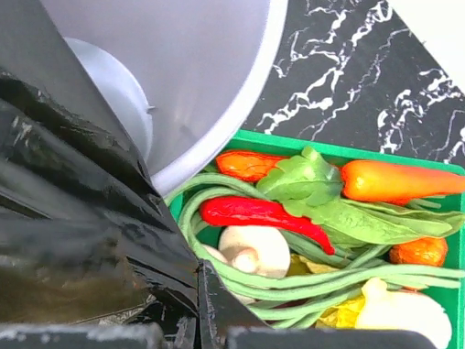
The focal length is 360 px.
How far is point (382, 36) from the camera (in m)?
0.49
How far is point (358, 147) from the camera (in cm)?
47.7
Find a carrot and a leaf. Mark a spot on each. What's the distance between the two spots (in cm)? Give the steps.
Carrot: at (371, 180), depth ≈ 38.4 cm
Leaf: at (306, 177), depth ≈ 38.8 cm
Difference in the image plane ≈ 6.9 cm
Depth difference = 38.8 - 38.4 = 0.4 cm
Distance = √(difference in the image plane² + depth difference²) = √(6.9² + 0.4²) = 6.9 cm
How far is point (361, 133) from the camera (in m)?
0.48
